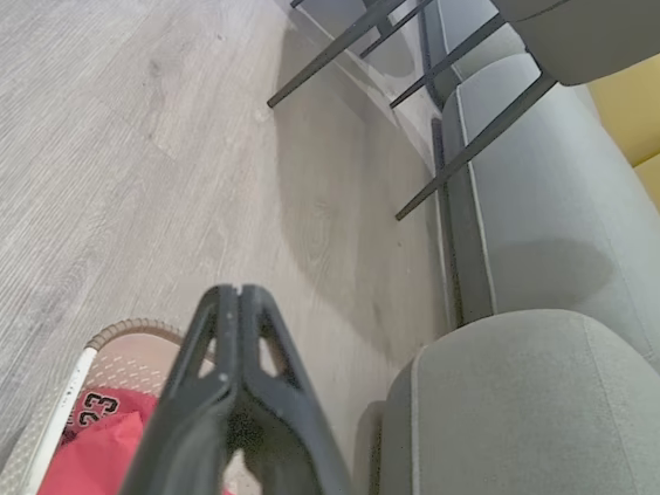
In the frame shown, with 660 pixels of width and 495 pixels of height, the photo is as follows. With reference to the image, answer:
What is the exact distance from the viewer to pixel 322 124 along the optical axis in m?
1.219

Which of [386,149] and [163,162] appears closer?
[163,162]

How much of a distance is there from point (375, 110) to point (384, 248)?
19.13 inches

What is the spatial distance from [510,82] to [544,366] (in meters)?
1.140

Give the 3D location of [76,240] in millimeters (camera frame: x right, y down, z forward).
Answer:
(-285, -9, 611)

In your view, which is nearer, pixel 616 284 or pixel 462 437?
pixel 462 437

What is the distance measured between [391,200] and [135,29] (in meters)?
0.666

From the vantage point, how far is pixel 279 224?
36.49 inches

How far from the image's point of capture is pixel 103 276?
24.27 inches

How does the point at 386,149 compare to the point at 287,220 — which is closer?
the point at 287,220

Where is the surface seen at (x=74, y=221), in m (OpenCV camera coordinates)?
(-0.293, -0.030, 0.621)

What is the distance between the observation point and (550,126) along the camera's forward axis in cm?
140.0

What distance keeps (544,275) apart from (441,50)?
1.169 metres

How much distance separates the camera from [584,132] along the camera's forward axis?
4.741 feet

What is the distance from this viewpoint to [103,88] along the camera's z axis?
29.91 inches

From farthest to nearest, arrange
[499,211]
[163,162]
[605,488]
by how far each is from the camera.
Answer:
[499,211], [163,162], [605,488]

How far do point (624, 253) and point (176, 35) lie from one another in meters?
0.889

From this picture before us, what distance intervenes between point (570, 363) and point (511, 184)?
28.71 inches

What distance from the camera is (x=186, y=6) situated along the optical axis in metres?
1.038

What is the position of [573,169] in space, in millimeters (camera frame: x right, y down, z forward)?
(511, -169, 1274)

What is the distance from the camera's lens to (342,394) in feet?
2.764

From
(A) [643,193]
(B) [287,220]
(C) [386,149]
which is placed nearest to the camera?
(B) [287,220]

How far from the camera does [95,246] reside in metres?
0.628
